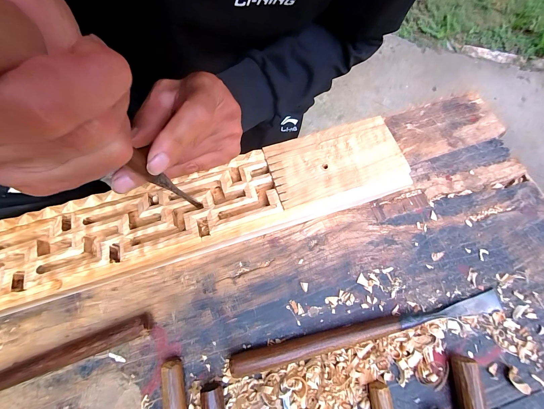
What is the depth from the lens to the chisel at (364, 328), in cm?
21.7
